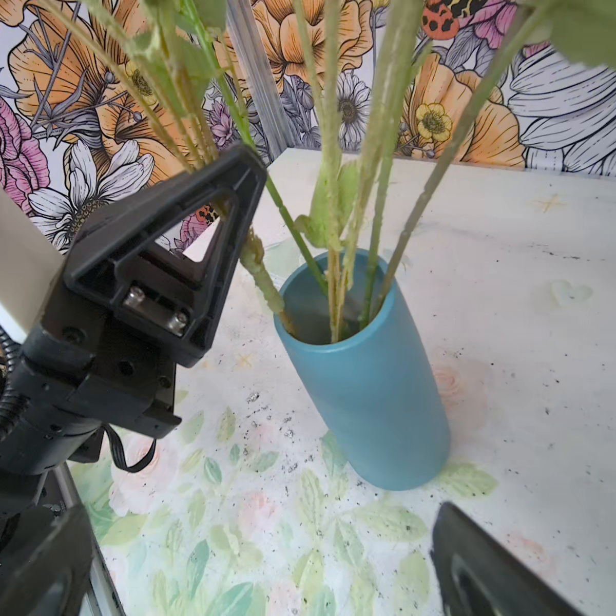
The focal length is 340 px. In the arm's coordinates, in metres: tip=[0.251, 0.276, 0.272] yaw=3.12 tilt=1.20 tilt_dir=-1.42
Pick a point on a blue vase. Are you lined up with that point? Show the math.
Blue vase: at (368, 381)
Where the gripper would land, going straight down: (386, 597)
Offset right in the image ≈ 0.032 m (as if seen from straight overhead; perspective puts the point's pixel left of the landing spot)
Offset up in the image ≈ 0.087 m
Image right, in the arm's axes = (cos(yaw), sin(yaw)) = (cos(3.12), sin(3.12)) = (-1.000, 0.022)
Image up, in the arm's axes = (-sin(yaw), cos(yaw)) = (-0.022, -1.000)
Move = offset right × image right + offset up × image up = 0.032 × (-1.000, 0.022) + 0.087 × (-0.022, -1.000) = (-0.034, -0.086) m
Target = tip + move = (0.251, 0.276) + (-0.034, -0.086) = (0.217, 0.190) m
Length of the move = √((-0.034)² + (-0.086)²) = 0.092 m
Lined up (within 0.02 m)? 0.092 ≥ 0.02, so no
